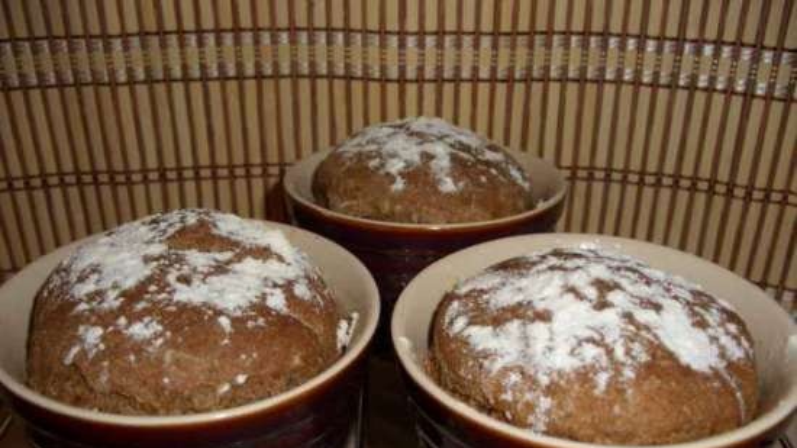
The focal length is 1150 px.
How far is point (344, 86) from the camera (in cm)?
52.1
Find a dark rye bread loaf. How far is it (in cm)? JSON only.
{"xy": [594, 351], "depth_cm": 35.2}
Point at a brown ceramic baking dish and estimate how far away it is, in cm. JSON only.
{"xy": [418, 239], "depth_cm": 42.8}
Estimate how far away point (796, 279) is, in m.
0.514
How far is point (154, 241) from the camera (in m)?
0.401
